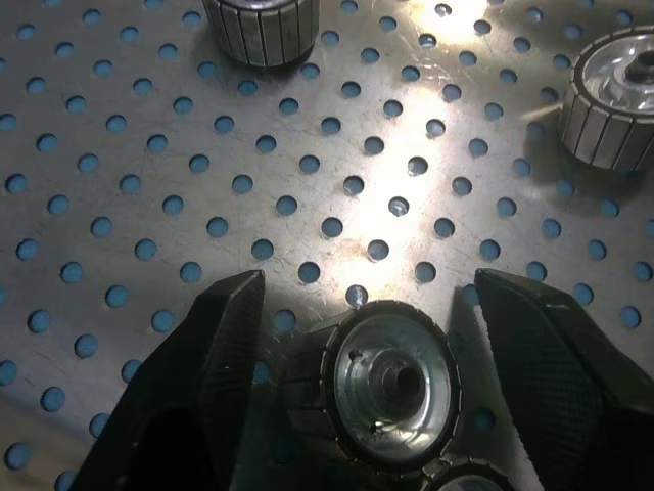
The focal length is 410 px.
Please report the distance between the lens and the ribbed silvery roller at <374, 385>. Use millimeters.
81 millimetres
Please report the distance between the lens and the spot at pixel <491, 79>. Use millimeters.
140 millimetres
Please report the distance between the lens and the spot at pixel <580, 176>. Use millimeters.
128 millimetres
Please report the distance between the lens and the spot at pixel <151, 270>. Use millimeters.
112 millimetres
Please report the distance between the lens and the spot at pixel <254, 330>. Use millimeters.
89 millimetres
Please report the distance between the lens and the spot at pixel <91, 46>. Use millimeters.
138 millimetres
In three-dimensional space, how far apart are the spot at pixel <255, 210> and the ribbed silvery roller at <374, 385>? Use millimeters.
63 millimetres
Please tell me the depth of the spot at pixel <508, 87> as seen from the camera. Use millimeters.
139 millimetres
